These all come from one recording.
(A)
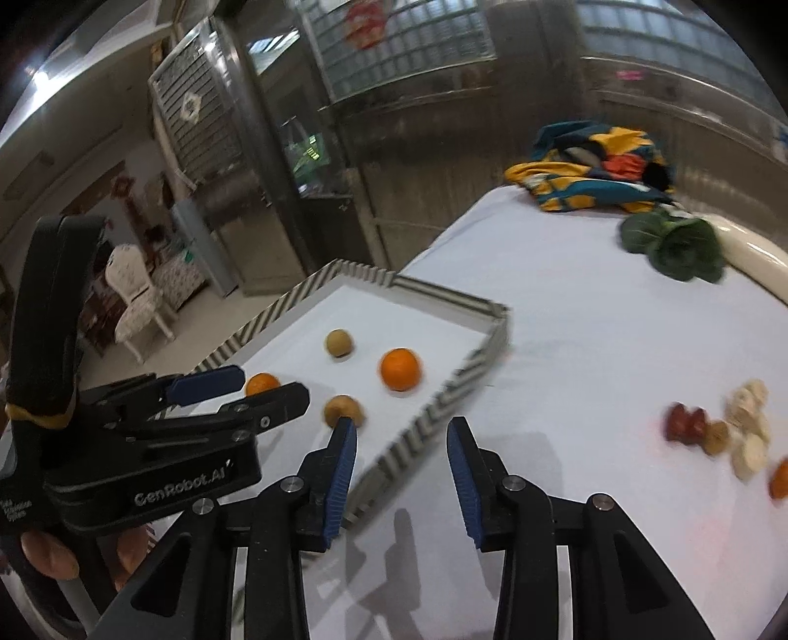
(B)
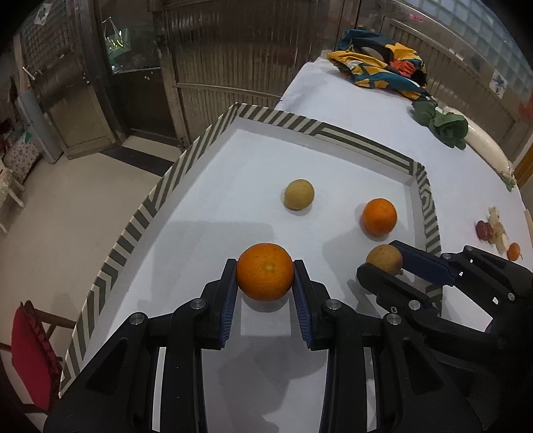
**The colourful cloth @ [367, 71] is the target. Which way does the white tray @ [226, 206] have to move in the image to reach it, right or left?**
right

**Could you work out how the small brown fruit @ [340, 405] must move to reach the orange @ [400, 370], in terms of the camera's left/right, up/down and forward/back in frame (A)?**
4.1 cm to the right; 2.4 cm up; 1.3 cm forward

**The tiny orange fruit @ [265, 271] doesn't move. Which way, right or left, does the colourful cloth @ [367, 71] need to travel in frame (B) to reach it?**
left

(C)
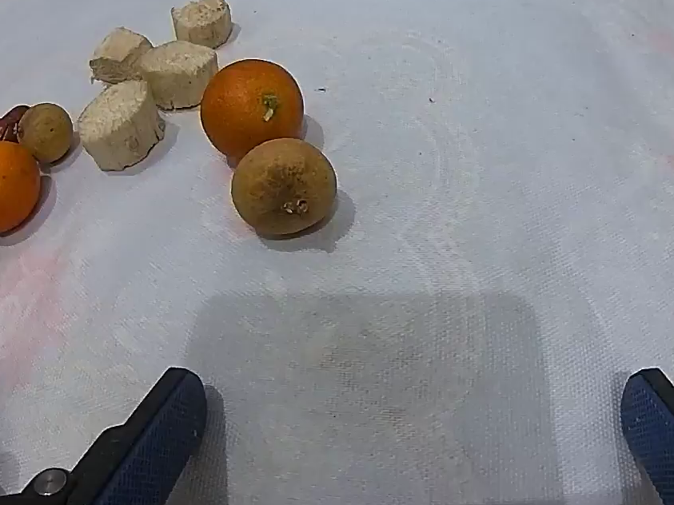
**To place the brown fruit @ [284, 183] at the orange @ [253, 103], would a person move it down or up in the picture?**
up

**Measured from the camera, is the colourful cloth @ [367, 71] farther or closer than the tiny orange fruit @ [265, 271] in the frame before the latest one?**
farther

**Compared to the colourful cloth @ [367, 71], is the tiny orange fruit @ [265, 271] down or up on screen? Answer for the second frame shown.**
down

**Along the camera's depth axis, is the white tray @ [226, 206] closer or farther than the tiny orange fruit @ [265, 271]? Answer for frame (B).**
farther

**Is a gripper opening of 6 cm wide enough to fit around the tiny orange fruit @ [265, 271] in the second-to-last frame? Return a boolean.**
true

